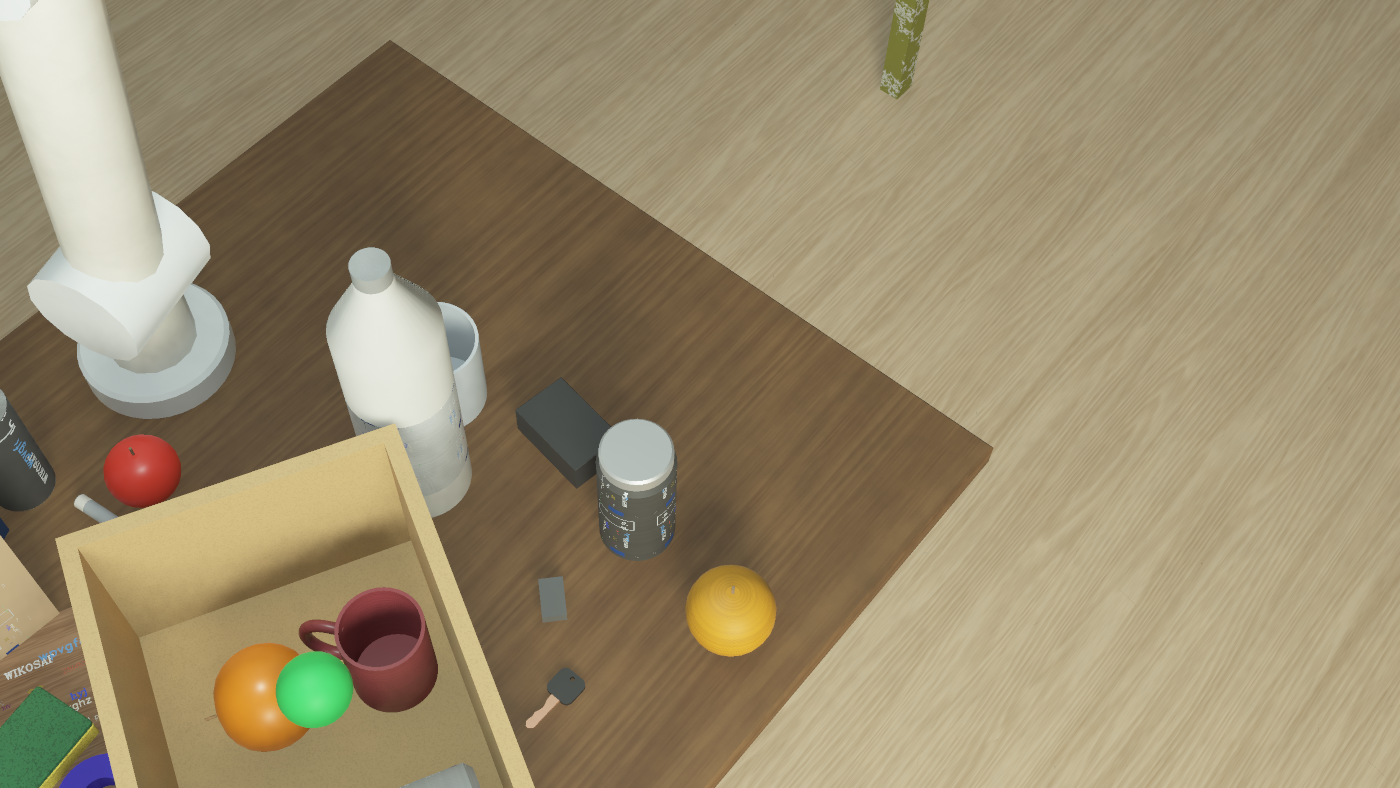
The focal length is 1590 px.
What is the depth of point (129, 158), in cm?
118.4
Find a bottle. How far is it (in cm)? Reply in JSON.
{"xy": [401, 374], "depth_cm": 118.5}
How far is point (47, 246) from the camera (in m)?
2.429
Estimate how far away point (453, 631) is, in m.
1.161
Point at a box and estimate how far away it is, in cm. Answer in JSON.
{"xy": [563, 430], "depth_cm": 139.0}
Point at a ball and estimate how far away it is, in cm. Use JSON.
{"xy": [314, 689], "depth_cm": 116.8}
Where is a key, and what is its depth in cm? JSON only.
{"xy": [558, 693], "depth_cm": 129.5}
